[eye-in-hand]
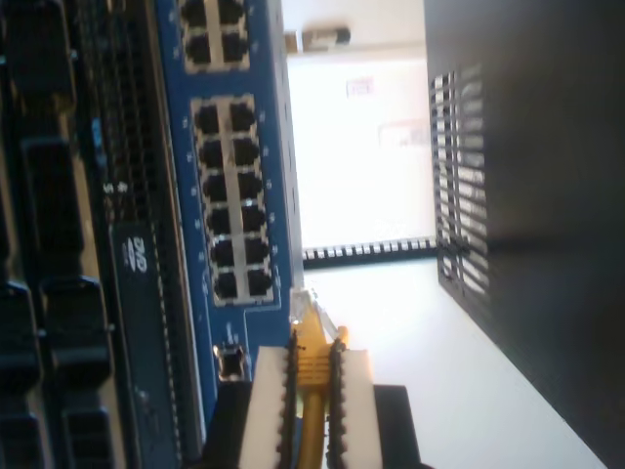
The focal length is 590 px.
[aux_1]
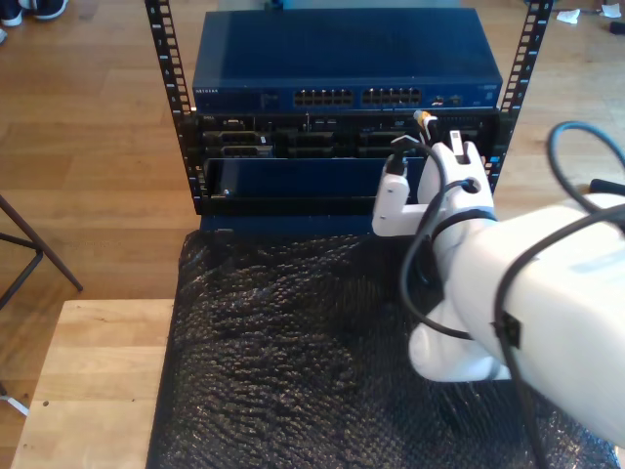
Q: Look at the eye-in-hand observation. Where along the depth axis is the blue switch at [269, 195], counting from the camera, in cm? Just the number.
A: 25.1
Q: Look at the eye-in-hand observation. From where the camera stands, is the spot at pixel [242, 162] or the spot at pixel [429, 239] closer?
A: spot at pixel [242, 162]
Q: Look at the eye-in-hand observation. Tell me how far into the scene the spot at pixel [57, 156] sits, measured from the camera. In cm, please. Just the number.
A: 23.2
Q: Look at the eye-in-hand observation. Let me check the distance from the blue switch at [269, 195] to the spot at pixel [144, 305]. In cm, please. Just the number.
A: 6.8
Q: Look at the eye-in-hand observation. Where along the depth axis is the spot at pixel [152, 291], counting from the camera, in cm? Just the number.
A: 24.5
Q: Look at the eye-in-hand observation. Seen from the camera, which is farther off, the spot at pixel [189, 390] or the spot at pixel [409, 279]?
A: spot at pixel [409, 279]
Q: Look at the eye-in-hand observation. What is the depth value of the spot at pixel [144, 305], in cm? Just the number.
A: 24.6
